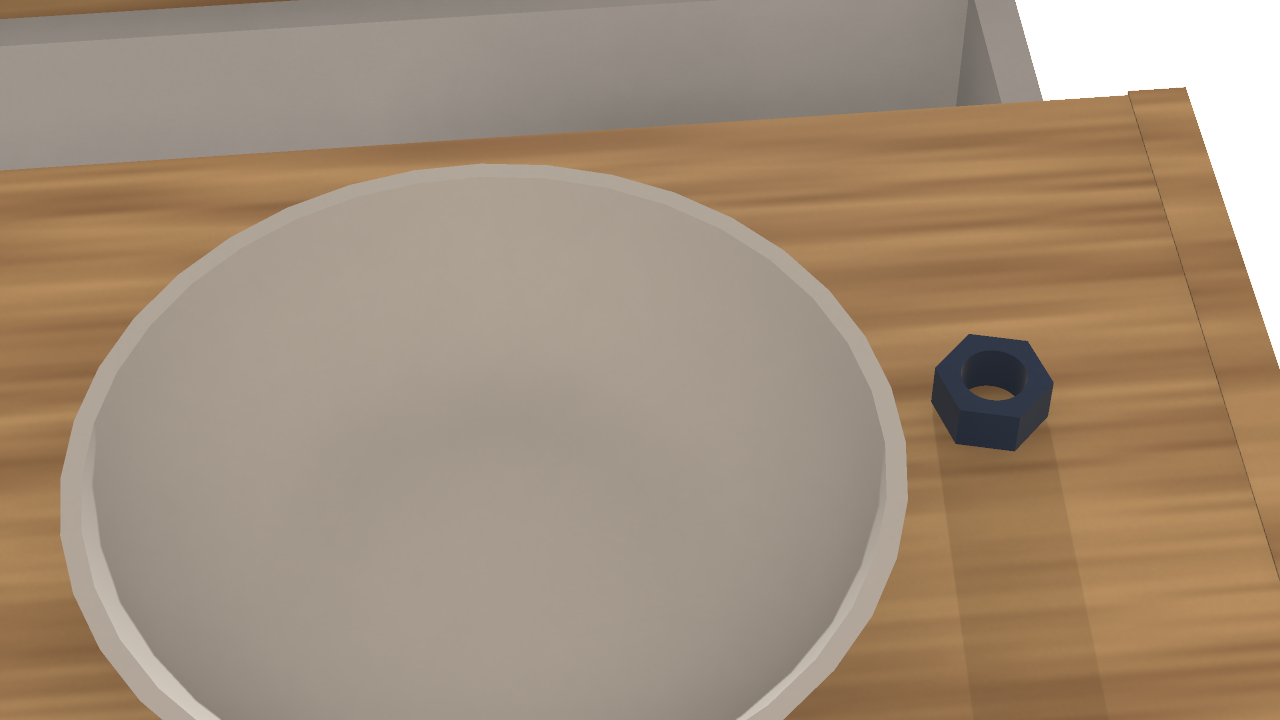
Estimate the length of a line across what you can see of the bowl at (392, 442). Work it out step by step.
Physical span ≈ 12.1 cm
Opposite edges: (69, 442), (905, 442)
Span in the image = 905 - 69 = 836 px
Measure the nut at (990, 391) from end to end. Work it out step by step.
Physical span ≈ 1.8 cm
Opposite edges: (933, 385), (1050, 399)
Span in the image = √((1050 - 933)² + (399 - 385)²) = 118 px
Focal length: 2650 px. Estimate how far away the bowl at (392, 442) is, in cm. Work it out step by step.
Depth = focal length × physical span / span in the image = 2650 × 12.1 / 836 = 38.4 cm
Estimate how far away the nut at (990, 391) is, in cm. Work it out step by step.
Depth = focal length × physical span / span in the image = 2650 × 1.8 / 118 = 40.4 cm
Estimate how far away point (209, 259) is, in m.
0.407
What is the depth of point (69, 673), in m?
0.387
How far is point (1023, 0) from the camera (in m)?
1.150
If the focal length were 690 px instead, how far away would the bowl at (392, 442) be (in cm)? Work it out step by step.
Depth = focal length × physical span / span in the image = 690 × 12.1 / 836 = 10.0 cm
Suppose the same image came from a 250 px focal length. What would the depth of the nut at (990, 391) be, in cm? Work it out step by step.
Depth = focal length × physical span / span in the image = 250 × 1.8 / 118 = 3.8 cm
